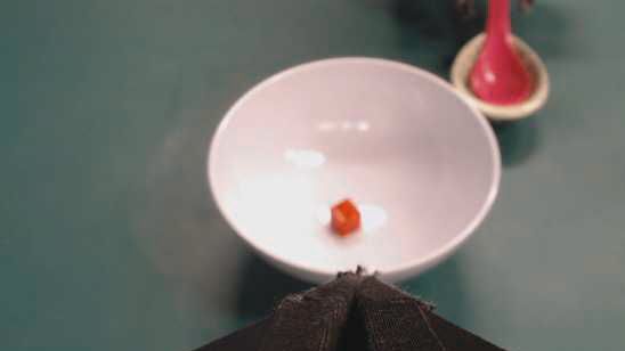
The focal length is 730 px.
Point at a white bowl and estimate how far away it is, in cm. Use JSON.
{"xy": [373, 131], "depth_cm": 32.4}
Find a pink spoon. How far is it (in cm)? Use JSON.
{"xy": [500, 80], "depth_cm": 35.7}
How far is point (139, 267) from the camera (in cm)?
30.9
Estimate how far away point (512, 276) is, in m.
0.31
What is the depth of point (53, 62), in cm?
38.0
